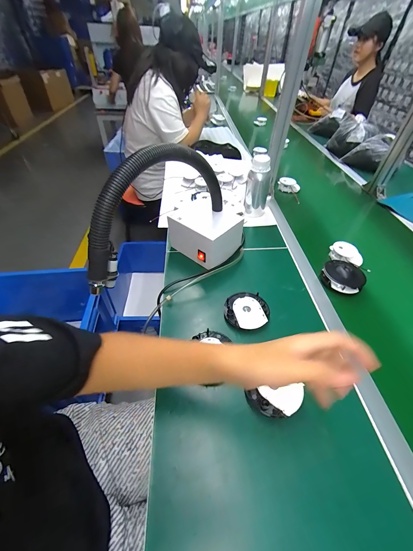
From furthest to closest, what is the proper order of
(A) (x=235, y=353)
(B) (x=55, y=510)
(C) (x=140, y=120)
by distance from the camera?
(C) (x=140, y=120) → (B) (x=55, y=510) → (A) (x=235, y=353)

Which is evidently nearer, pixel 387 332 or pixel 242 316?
pixel 242 316

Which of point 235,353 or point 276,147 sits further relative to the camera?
point 276,147

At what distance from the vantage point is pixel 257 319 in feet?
1.613

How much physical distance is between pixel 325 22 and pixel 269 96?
2.708 ft

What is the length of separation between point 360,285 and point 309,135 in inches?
55.80

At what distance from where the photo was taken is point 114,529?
0.398 m

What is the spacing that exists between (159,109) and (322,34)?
1.339m

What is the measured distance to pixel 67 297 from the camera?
88.2 cm

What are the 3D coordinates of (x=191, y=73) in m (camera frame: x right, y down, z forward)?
(-0.065, -0.889, 1.032)

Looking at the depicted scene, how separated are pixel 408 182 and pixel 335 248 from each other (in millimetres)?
1624

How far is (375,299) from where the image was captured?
802 millimetres

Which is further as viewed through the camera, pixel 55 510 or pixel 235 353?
pixel 55 510

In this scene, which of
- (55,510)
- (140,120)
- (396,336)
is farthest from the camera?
(140,120)

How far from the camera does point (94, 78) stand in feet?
7.066

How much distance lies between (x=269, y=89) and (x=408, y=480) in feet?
9.138

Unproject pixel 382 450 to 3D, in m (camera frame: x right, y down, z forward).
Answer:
(0.269, 0.267, 0.359)

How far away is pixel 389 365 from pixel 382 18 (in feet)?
6.984

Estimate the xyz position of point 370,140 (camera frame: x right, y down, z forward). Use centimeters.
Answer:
(75.3, -61.8, 107.7)

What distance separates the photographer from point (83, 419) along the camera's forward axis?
1.682ft

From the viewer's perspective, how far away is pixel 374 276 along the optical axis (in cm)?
81.1

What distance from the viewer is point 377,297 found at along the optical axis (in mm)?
797

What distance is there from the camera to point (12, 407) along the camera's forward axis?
27.3 centimetres
